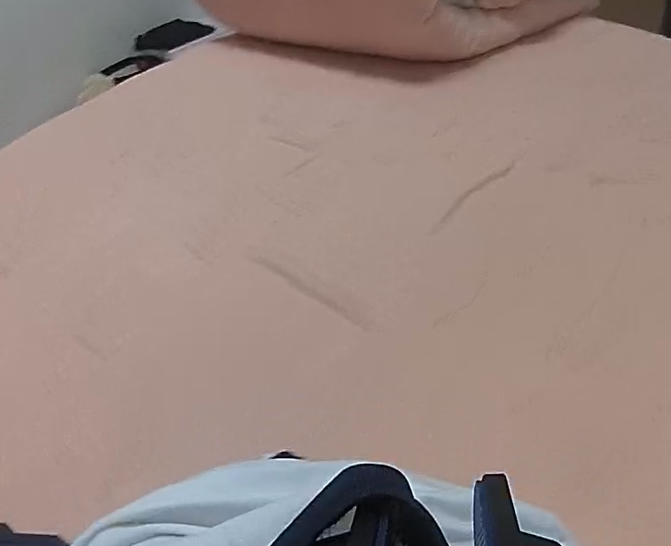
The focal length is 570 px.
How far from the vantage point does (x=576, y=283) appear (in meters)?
0.433

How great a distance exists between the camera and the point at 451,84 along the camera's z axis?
2.506 ft

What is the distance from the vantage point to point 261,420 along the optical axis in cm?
37.1

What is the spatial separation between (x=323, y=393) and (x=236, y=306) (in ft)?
0.390

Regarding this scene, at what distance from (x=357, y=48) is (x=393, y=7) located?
11.1 cm

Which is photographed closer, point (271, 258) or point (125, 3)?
point (271, 258)

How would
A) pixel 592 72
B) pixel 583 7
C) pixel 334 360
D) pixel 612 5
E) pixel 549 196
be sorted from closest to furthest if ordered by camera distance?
pixel 334 360, pixel 549 196, pixel 592 72, pixel 583 7, pixel 612 5

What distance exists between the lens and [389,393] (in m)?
0.374

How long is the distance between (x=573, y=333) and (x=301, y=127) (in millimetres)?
435

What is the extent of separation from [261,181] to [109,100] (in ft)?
1.534

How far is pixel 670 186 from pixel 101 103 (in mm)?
855

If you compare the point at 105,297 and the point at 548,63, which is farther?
the point at 548,63

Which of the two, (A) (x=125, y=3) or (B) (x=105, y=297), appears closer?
(B) (x=105, y=297)

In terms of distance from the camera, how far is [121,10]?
6.984 feet

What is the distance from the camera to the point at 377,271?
47.0 cm

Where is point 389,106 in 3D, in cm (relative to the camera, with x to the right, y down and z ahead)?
(6.5, -21.4, 71.8)

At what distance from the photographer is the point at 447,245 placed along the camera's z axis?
48.7 centimetres

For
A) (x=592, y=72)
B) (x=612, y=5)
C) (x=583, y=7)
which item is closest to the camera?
(x=592, y=72)

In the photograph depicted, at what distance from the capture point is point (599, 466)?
0.306m

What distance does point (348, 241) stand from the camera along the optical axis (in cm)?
50.7

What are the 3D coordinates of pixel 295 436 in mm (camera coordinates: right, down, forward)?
(-27, 103, 358)

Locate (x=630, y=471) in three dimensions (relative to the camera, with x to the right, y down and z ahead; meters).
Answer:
(0.177, 0.119, 0.299)

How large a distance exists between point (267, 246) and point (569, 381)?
28.6cm
